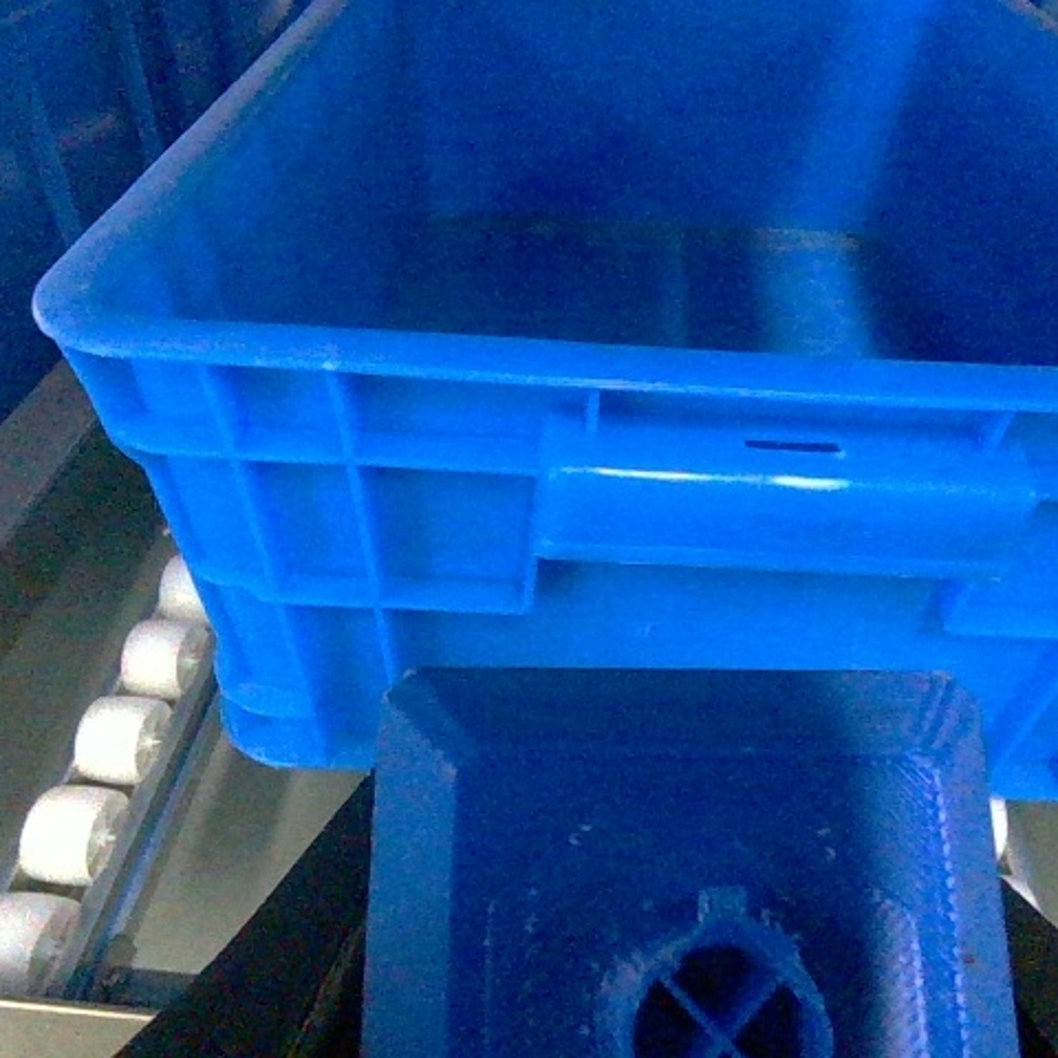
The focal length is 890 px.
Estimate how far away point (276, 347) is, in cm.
17.5
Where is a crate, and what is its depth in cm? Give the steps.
Pixel: (622, 869)
Opposite edges: (373, 864), (990, 864)
Size in pixels = 990 - 373 = 617 px
Physical size ≈ 4.4 cm
Depth = focal length · physical size / size in pixels = 890 · 4.4 / 617 = 6.3 cm
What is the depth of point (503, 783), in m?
0.062
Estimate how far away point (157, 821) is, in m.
0.307
